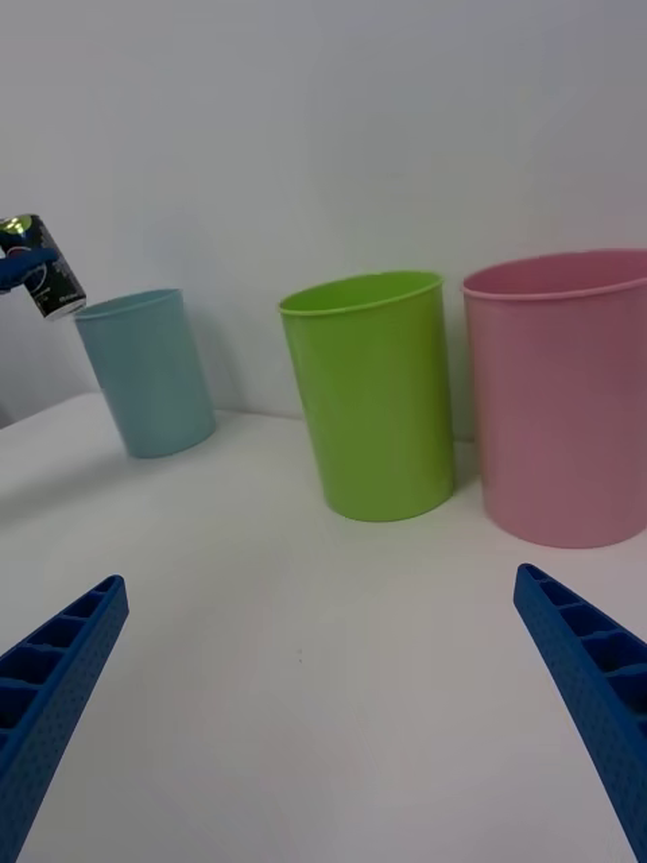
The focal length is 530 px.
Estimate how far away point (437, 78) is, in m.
0.45
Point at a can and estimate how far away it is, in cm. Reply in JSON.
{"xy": [55, 286], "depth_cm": 52.5}
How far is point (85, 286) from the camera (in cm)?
93.3
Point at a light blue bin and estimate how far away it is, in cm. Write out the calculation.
Location: (148, 370)
Edges: (101, 389), (199, 360)
Apparent size = sqrt((199 - 101)**2 + (389 - 360)**2) = 102 px
Actual size ~ 14.1 cm
Depth = focal length * actual size / apparent size = 530 * 14.1 / 102 = 73.3 cm
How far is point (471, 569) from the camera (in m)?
0.44
